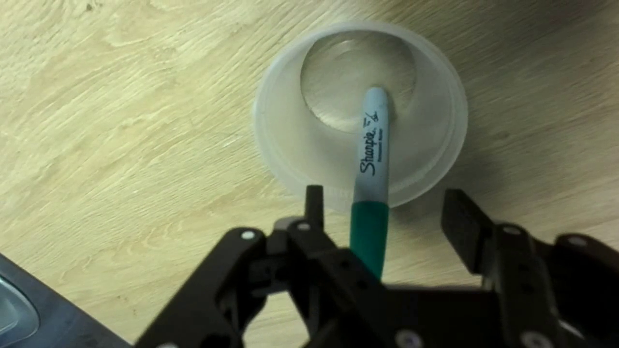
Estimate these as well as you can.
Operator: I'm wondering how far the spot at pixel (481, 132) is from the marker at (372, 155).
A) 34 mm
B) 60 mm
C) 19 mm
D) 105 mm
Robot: D
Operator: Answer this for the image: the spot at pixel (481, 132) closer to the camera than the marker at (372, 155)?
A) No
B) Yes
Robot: A
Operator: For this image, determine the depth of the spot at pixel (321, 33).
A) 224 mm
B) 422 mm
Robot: A
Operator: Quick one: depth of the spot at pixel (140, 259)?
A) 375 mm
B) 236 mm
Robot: A
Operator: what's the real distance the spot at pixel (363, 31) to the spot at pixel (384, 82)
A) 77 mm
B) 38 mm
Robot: B
